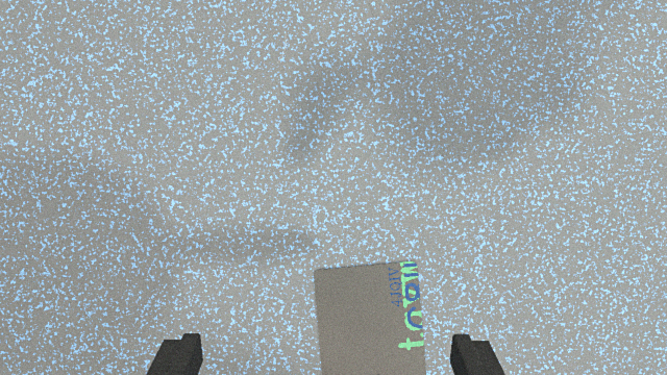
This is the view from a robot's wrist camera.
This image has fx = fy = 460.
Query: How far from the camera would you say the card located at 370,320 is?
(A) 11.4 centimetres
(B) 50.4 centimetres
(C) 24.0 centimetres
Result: (C) 24.0 centimetres
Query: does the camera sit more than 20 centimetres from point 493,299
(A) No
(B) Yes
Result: (B) Yes
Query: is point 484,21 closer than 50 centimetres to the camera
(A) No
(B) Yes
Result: (B) Yes
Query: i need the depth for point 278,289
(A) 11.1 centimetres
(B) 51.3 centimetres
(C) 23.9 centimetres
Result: (C) 23.9 centimetres
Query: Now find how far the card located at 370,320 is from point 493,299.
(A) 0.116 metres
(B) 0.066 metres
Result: (B) 0.066 metres
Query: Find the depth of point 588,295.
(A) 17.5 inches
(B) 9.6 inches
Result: (B) 9.6 inches
